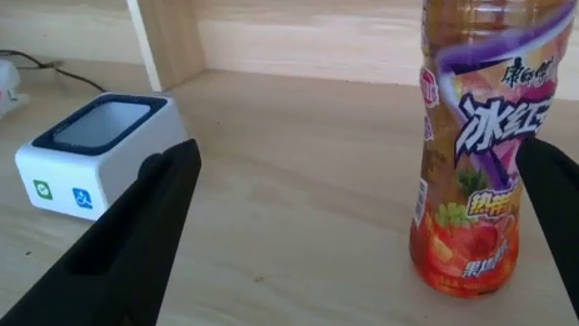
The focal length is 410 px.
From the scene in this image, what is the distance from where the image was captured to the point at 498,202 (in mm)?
196

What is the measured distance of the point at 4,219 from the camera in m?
0.34

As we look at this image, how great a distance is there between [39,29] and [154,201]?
0.87m

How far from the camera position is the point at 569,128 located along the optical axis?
39.3 centimetres

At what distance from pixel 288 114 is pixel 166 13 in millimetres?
262

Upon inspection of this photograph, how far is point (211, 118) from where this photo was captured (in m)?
0.51

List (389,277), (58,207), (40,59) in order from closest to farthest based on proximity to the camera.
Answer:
(389,277)
(58,207)
(40,59)

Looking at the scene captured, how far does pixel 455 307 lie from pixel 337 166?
0.565 ft

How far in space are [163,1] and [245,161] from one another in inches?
12.86

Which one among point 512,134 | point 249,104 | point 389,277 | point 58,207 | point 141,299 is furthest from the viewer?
point 249,104

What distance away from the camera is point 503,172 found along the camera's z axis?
18.8 centimetres

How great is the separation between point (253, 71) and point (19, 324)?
598 millimetres

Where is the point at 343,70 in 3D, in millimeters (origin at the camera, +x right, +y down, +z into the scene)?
(76, -128, 564)

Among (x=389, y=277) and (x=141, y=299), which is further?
(x=389, y=277)

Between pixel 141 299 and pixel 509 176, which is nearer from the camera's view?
pixel 141 299

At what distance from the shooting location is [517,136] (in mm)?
179

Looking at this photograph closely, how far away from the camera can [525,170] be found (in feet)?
0.37

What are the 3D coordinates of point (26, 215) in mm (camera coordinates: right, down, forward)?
(-205, 42, 341)

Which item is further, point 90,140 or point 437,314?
point 90,140

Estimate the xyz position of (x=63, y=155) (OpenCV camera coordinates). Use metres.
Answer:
(-0.167, -0.005, 0.322)

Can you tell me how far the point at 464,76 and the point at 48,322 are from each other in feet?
0.54

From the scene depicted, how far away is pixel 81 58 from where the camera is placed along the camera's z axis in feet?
2.61

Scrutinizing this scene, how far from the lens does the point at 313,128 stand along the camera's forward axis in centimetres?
43.9
